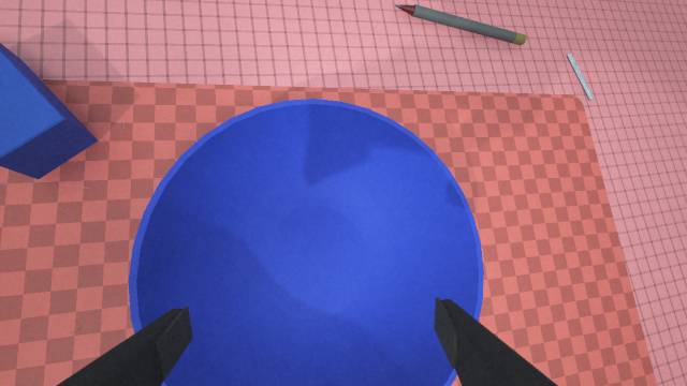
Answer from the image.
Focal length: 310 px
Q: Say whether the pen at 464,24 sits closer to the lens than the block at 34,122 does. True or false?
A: False
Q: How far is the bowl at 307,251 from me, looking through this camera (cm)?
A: 19.6 cm
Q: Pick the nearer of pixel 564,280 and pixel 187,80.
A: Pixel 187,80
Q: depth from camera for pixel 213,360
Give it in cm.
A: 14.9 cm
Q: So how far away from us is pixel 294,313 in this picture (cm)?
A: 18.6 cm
